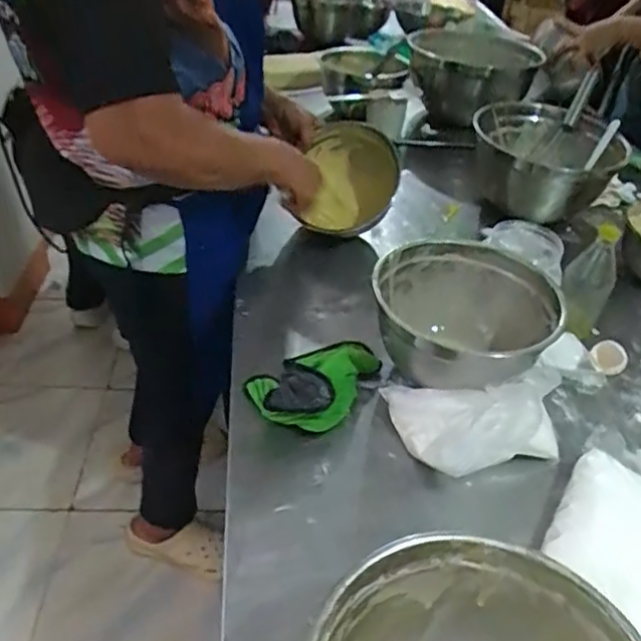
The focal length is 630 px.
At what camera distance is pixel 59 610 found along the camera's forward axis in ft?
4.364

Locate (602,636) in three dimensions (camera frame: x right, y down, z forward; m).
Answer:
(0.211, 0.237, 0.469)

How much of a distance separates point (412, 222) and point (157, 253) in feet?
1.770

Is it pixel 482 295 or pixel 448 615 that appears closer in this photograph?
pixel 448 615

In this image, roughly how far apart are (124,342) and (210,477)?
2.128ft

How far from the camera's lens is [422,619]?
0.540m

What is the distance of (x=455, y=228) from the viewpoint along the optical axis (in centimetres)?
115.1

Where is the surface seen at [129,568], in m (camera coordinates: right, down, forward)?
(-0.413, 0.535, 1.353)

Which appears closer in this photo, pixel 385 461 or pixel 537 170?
pixel 385 461

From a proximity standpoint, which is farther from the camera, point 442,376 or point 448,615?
point 442,376

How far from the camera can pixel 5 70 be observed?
0.847 m

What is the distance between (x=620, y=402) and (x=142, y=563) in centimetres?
103.5

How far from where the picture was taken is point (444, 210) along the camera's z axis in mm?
1143

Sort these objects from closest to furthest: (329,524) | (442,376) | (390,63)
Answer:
(329,524) < (442,376) < (390,63)

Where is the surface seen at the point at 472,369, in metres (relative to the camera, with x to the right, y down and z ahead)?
(0.177, 0.057, 0.729)

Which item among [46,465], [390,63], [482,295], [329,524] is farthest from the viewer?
[46,465]

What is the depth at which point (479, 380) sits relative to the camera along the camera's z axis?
0.732 metres

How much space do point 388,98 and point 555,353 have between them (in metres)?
0.802

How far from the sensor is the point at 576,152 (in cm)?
121.5

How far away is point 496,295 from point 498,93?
28.51 inches

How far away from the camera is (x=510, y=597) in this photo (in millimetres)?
523

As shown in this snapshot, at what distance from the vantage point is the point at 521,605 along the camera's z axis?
1.691 feet

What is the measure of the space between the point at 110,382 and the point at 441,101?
1211 mm
